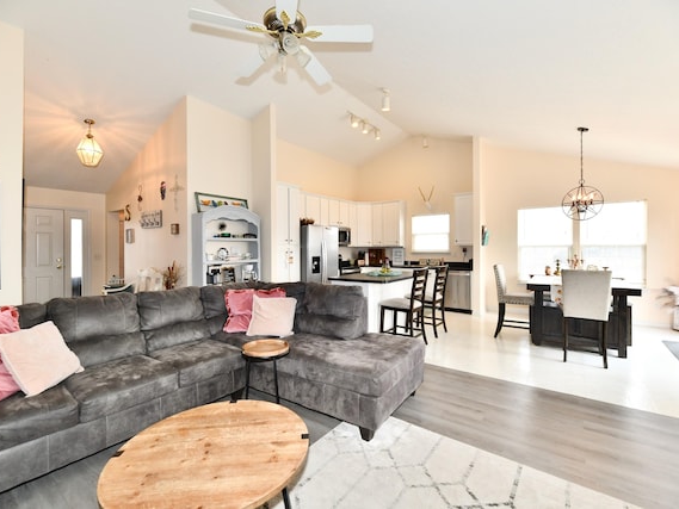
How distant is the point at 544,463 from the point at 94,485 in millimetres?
2645

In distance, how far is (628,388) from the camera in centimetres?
302

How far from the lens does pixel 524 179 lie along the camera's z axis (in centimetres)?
624

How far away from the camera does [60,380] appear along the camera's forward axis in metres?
2.18

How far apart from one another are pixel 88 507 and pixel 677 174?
7.61m

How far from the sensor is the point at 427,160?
7505mm

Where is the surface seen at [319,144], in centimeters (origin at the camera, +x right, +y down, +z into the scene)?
(-43, -236, 712)

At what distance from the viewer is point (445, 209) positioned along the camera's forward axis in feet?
23.9

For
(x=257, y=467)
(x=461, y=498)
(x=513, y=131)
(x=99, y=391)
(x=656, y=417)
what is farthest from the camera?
(x=513, y=131)

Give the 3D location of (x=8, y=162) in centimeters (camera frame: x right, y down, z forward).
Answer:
(-304, -85, 310)

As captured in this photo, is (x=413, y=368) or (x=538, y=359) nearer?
(x=413, y=368)

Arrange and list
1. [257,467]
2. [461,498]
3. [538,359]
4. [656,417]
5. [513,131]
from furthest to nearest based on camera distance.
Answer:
[513,131] > [538,359] > [656,417] > [461,498] > [257,467]

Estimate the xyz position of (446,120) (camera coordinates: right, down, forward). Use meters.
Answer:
(1.82, -2.26, 5.56)

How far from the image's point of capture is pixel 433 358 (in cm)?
392

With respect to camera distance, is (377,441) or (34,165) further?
(34,165)

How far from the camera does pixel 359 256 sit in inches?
330

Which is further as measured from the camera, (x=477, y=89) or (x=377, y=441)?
(x=477, y=89)

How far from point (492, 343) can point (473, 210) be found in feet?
9.74

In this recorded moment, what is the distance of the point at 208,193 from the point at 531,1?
4316 mm

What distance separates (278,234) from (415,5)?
3.78m

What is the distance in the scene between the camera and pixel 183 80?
4473mm

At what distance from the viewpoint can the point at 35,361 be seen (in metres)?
2.10

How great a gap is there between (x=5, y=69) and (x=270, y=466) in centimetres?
417
